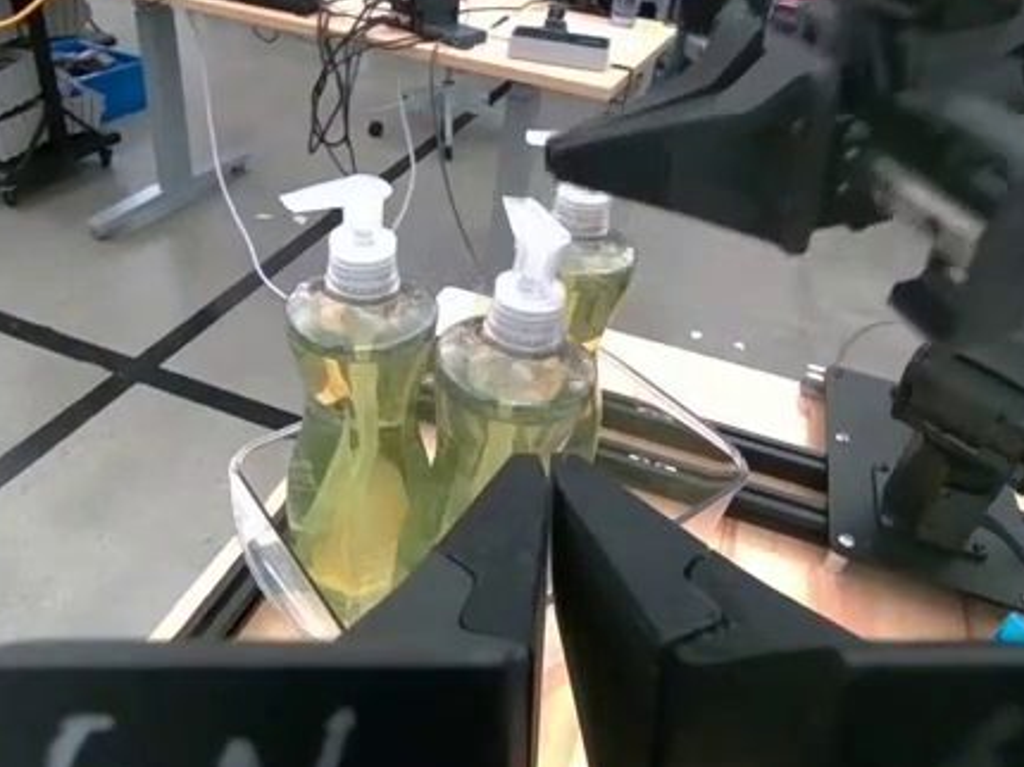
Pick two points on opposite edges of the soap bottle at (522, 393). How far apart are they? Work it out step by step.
True size ~ 5.9 cm
Endpoints: (433, 377), (583, 404)
Size in pixels = sqrt((583 - 433)**2 + (404 - 377)**2) = 152 px
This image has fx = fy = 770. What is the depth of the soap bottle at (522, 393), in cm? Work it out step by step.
Distance from the camera = focal length * true size / size in pixels = 770 * 5.9 / 152 = 29.9 cm
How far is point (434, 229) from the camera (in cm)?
265.0
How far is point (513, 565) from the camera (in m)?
0.07
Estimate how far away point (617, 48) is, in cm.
176.7
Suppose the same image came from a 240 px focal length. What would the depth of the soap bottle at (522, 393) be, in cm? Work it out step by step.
Distance from the camera = focal length * true size / size in pixels = 240 * 5.9 / 152 = 9.3 cm
